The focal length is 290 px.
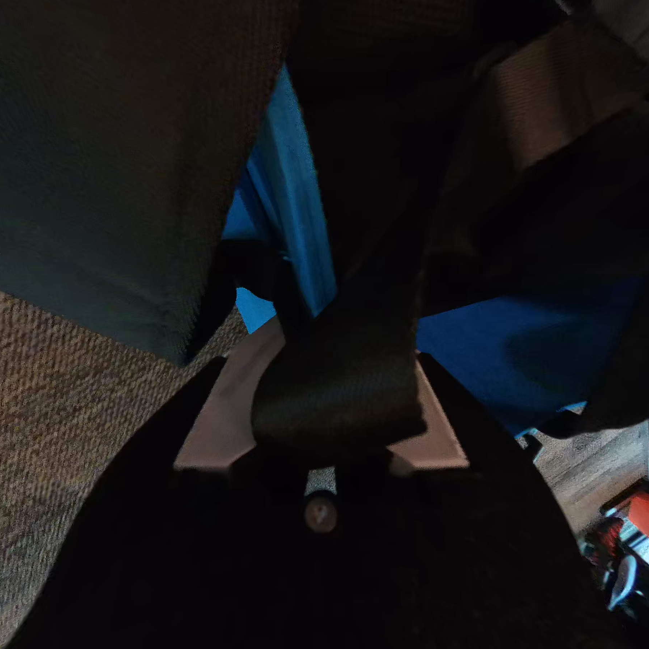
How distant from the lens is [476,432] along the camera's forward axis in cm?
6.9

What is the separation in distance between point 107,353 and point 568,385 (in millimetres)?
479

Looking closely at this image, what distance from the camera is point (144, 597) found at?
42 millimetres

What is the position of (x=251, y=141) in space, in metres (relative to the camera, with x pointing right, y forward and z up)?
(-0.014, 0.055, 0.034)

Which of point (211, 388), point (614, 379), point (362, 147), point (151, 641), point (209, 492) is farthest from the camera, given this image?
point (614, 379)

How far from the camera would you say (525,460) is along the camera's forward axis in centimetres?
6.3

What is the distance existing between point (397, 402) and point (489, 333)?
117 millimetres

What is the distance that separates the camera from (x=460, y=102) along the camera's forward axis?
0.11 m

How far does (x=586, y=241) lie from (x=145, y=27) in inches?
6.54

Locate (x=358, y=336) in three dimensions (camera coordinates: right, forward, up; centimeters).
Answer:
(0.8, 6.6, -0.3)

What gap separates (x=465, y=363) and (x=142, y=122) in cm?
17.7

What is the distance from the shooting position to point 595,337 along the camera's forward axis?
14.1 centimetres

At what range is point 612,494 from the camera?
4.707ft

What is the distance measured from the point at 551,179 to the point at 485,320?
71 mm

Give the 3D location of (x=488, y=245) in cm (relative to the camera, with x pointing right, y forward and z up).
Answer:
(7.5, 13.3, 3.6)

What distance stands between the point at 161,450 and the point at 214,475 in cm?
1.5

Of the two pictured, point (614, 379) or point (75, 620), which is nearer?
point (75, 620)

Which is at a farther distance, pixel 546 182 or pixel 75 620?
pixel 546 182

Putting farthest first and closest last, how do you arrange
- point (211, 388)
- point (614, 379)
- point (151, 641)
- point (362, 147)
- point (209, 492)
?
point (614, 379)
point (362, 147)
point (211, 388)
point (209, 492)
point (151, 641)

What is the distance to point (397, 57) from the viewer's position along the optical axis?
62 mm

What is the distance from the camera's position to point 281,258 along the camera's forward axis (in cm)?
7.8

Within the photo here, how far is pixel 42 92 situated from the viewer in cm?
4.9

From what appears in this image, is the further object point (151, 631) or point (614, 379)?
point (614, 379)
